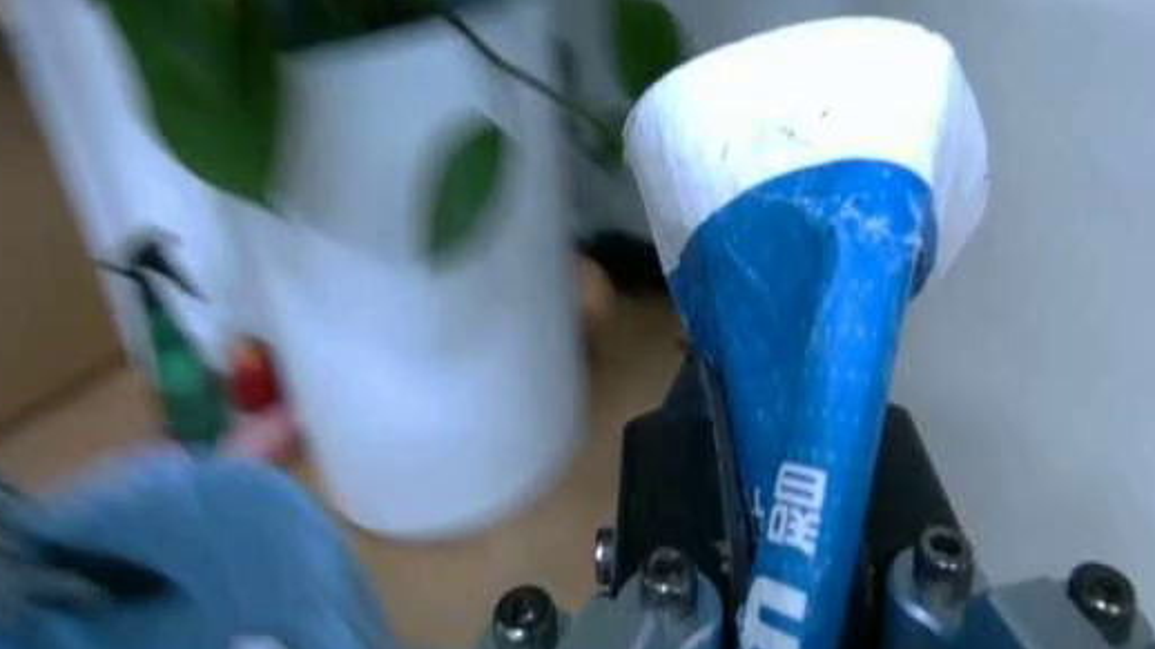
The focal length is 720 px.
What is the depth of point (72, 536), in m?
0.34
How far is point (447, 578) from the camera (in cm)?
81.9
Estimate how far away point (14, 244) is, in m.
0.97
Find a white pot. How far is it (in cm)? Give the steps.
Location: (435, 375)
Edges: (267, 298), (572, 263)
Size in pixels = √((572 − 267)² + (298 − 263)²) = 307 px
Real size ≈ 31.0 cm
Distance from the camera = focal length × real size / size in pixels = 720 × 31.0 / 307 = 72.7 cm
